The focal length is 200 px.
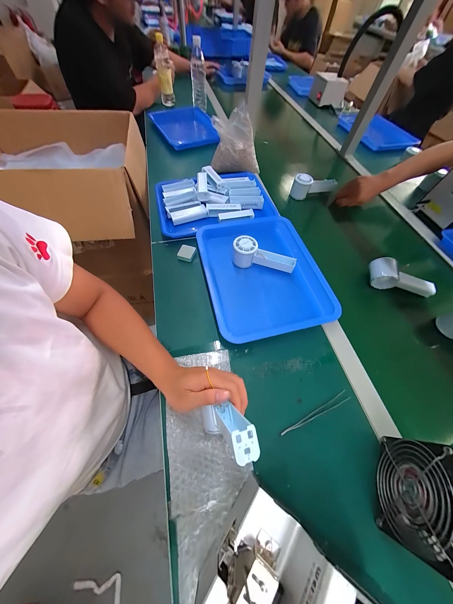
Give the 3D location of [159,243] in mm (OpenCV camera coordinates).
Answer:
(-179, -158, 523)

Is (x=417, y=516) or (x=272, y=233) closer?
(x=417, y=516)

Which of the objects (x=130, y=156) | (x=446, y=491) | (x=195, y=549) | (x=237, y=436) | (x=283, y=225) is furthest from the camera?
(x=130, y=156)

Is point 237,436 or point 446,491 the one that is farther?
point 446,491

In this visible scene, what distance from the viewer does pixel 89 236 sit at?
537 mm

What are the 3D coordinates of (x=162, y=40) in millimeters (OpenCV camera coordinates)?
(-299, -1219, 909)

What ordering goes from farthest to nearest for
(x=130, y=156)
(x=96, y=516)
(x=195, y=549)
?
(x=96, y=516), (x=130, y=156), (x=195, y=549)

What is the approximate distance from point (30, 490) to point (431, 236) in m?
1.026

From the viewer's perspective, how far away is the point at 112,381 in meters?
0.354

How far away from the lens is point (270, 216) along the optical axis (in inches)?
21.86

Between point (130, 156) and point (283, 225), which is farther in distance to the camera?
point (130, 156)

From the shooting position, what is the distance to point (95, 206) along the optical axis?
1.693 feet

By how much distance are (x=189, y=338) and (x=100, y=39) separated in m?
1.036

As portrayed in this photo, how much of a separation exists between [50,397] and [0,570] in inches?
5.58

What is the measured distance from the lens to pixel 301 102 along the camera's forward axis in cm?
127.8

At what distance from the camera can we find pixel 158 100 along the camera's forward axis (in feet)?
3.398

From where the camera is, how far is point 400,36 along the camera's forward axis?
0.544m

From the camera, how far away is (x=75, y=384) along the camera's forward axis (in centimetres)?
28.2

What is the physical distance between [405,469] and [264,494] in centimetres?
20.2

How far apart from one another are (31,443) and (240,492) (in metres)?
0.278

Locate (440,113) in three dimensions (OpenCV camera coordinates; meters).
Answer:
(1.416, -1.247, 1.289)

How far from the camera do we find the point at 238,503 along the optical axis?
280 millimetres

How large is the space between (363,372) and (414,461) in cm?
14.5
